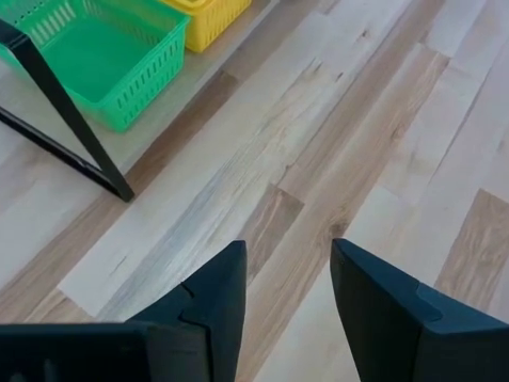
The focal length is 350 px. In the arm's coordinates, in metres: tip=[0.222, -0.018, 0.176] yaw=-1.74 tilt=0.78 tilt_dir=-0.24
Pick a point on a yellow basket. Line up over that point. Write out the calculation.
Yellow basket: pixel (202, 27)
Spot straight below the gripper: (253, 316)
Offset right in the image ≈ -0.051 m
Offset up in the image ≈ 0.239 m
Image right, in the arm's axes = (cos(yaw), sin(yaw)) = (cos(-1.74), sin(-1.74)) = (-0.168, -0.986)
Image up, in the arm's axes = (-sin(yaw), cos(yaw)) = (0.986, -0.168)
Move = offset right × image right + offset up × image up = -0.051 × (-0.168, -0.986) + 0.239 × (0.986, -0.168) = (0.244, 0.010) m
Goal = tip + move = (0.222, -0.018) + (0.244, 0.010) = (0.466, -0.008) m
Distance to move = √(0.244² + 0.010²) = 0.244 m
Lined up before moving (within 0.02 m)? 0.244 ≥ 0.02, so no
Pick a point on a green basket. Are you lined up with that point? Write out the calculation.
Green basket: pixel (109, 42)
Spot straight below the gripper: (253, 316)
Offset right in the image ≈ -0.153 m
Offset up in the image ≈ 0.266 m
Image right, in the arm's axes = (cos(yaw), sin(yaw)) = (cos(-1.74), sin(-1.74)) = (-0.168, -0.986)
Image up, in the arm's axes = (-sin(yaw), cos(yaw)) = (0.986, -0.168)
Move = offset right × image right + offset up × image up = -0.153 × (-0.168, -0.986) + 0.266 × (0.986, -0.168) = (0.288, 0.106) m
Goal = tip + move = (0.222, -0.018) + (0.288, 0.106) = (0.510, 0.088) m
Distance to move = √(0.288² + 0.106²) = 0.307 m
Lined up (within 0.02 m)? 0.307 ≥ 0.02, so no
